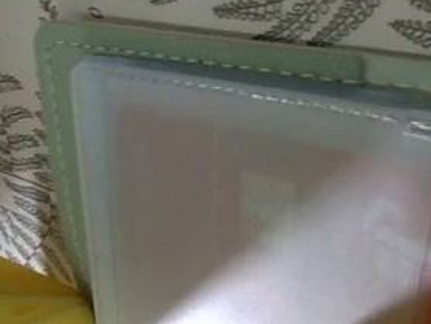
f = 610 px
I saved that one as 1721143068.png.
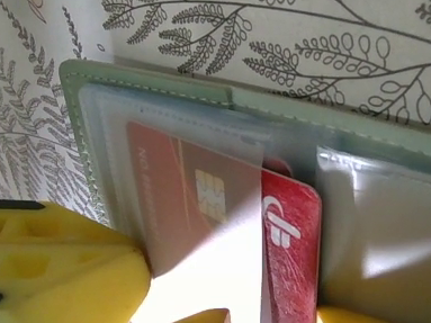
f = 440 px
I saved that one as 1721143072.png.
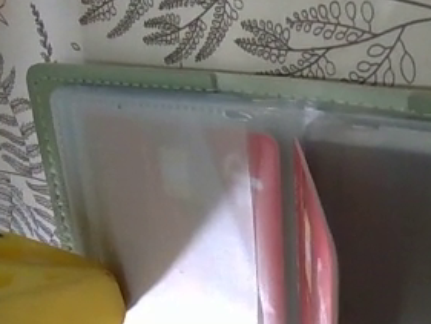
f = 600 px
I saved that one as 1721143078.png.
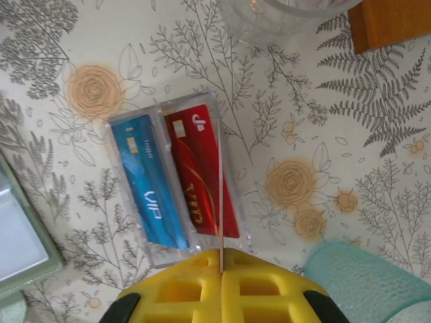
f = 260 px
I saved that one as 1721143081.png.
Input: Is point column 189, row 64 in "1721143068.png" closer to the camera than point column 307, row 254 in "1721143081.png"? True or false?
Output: True.
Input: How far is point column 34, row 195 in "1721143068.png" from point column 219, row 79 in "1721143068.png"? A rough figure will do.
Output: 65 mm.
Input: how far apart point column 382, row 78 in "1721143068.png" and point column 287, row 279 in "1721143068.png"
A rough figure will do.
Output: 30 mm.
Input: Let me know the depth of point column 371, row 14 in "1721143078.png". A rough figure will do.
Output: 101 mm.
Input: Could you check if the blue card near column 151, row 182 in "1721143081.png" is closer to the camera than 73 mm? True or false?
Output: False.
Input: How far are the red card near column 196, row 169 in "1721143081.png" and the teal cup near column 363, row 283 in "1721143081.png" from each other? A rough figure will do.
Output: 130 mm.
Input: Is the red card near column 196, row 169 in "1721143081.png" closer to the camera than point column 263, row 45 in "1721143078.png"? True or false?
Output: False.
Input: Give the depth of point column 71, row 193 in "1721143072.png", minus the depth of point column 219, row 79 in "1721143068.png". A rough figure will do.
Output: 87 mm.
